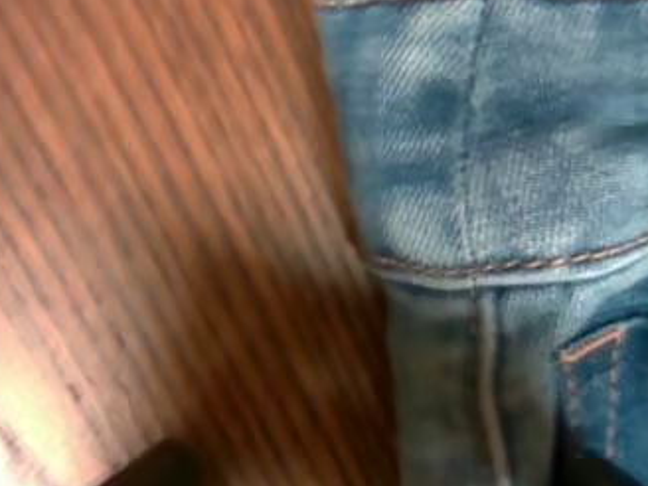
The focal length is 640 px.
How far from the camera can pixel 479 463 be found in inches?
3.48

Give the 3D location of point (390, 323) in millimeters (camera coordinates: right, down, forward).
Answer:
(10, 12, 95)

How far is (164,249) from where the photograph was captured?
0.097m

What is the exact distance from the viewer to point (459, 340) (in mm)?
88

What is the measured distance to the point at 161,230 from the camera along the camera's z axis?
9.6 centimetres

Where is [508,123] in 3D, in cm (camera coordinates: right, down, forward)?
(2.6, -1.7, 8.9)

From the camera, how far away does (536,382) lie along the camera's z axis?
3.51 inches

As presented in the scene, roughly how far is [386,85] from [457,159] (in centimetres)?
1.4

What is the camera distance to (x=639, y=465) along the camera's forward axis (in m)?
0.096

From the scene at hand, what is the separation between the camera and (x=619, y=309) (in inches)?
3.64

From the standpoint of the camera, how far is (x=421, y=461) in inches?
3.67

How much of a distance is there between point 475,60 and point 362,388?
0.053 metres

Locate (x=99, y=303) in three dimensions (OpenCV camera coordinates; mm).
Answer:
(-32, 9, 97)

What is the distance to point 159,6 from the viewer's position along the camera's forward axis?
0.093 meters

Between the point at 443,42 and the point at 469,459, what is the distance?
0.058 m

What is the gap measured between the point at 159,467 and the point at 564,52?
78mm

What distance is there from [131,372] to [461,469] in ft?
0.166

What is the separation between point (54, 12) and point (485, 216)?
0.215ft
